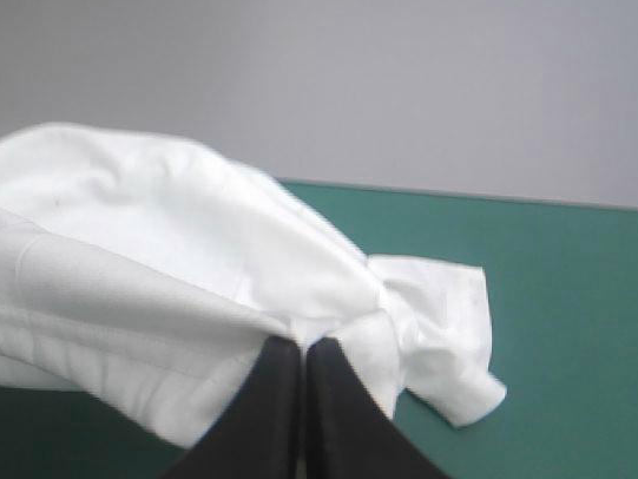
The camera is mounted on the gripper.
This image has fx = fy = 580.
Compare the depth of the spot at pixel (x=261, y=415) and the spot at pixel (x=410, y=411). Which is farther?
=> Out of the spot at pixel (x=261, y=415) and the spot at pixel (x=410, y=411), the one further from the camera is the spot at pixel (x=410, y=411).
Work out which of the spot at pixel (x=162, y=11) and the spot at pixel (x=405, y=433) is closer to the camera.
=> Looking at the spot at pixel (x=162, y=11) and the spot at pixel (x=405, y=433), the camera sits closer to the spot at pixel (x=405, y=433).
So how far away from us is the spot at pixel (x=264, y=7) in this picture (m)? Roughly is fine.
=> The depth of the spot at pixel (x=264, y=7) is 0.68 m.
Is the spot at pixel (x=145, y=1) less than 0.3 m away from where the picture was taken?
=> no
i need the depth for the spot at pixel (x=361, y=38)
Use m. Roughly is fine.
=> From the lens, the spot at pixel (x=361, y=38) is about 0.67 m away.
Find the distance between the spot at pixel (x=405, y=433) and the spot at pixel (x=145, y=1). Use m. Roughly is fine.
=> The spot at pixel (x=405, y=433) and the spot at pixel (x=145, y=1) are 0.55 m apart.
